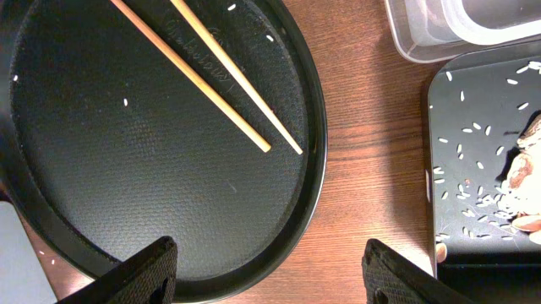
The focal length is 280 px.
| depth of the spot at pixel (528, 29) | 11 cm. |
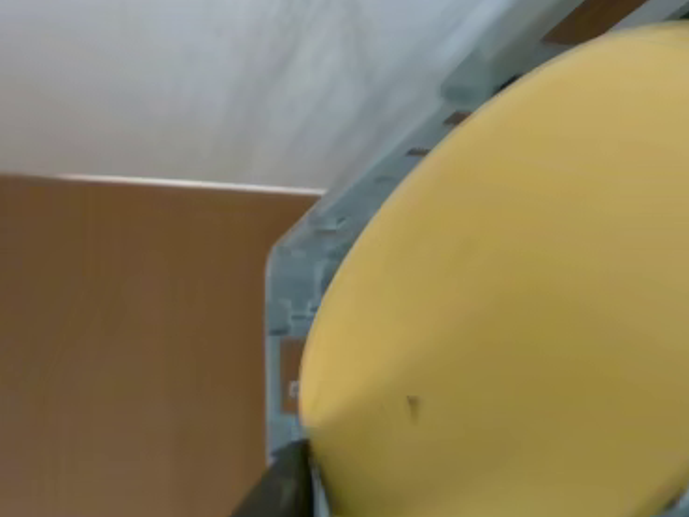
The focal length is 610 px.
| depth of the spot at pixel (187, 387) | 58 cm. |
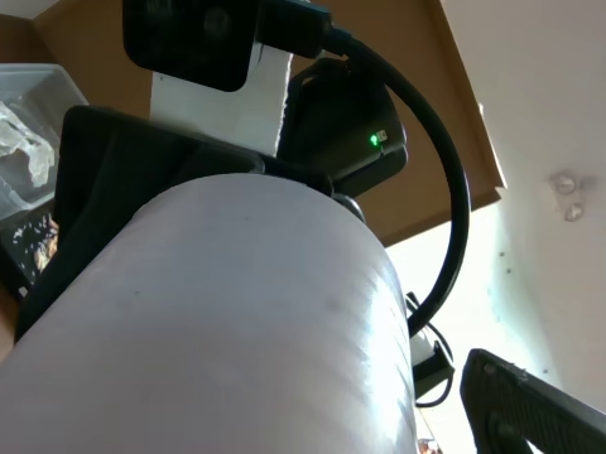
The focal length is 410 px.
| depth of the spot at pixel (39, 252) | 58 cm. |
